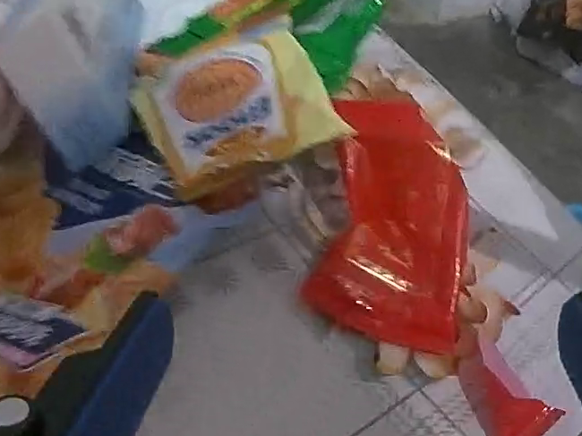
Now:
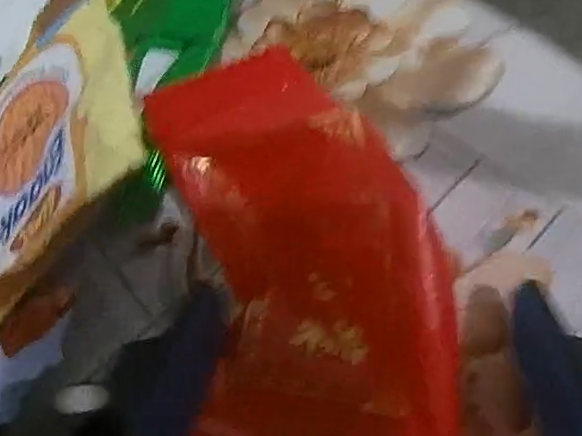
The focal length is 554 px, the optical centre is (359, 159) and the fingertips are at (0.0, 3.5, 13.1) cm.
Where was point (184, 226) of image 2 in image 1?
[297, 181]
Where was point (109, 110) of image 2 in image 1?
[320, 99]
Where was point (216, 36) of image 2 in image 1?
[341, 78]
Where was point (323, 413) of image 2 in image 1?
[390, 290]
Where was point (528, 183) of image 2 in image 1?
[492, 215]
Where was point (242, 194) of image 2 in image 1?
[371, 168]
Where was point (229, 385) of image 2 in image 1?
[339, 263]
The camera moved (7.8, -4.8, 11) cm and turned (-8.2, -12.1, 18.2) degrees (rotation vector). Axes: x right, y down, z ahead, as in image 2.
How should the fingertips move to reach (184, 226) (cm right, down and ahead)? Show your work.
Match in image 1: (297, 181)
Lens distortion: small
Without the rotation = (297, 181) rotated by (8.2, 12.1, -18.2) degrees = (410, 102)
Disparity in x = 410 - 184 = 226 px
Pixels from centre = 410 - 359 = 51 px
Depth = (focal length × move right - pixels from centre × move ahead) / disparity = (554 × 7.8 - 51 × 11) / 226 = (4321.2 - 561) / 226 = 3760.2 / 226 = 16.6 cm
Right of the camera ≈ -5.5 cm
Down from the camera ≈ 2.1 cm
Offset = (right, down, depth) - fingertips = (-5.5, 2.1, 16.6) - (0.0, 3.5, 13.1) = (-5.5, -1.4, 3.5) cm
Is that point where the fingertips would close? no
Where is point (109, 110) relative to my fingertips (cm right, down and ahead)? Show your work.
Match in image 1: (320, 99)
Lens distortion: significant, but it mostly cancels in the depth
Without the rotation = (320, 99) rotated by (8.2, 12.1, -18.2) degrees = (406, 15)
Disparity in x = 406 - 109 = 297 px
Pixels from centre = 406 - 359 = 47 px
Depth = (focal length × move right - pixels from centre × move ahead) / disparity = (554 × 7.8 - 47 × 11) / 297 = (4321.2 - 517) / 297 = 3804.2 / 297 = 12.8 cm
Right of the camera ≈ -6.2 cm
Down from the camera ≈ -1.2 cm
Offset = (right, down, depth) - fingertips = (-6.2, -1.2, 12.8) - (0.0, 3.5, 13.1) = (-6.2, -4.7, -0.3) cm
Is that point where the fingertips would close? no
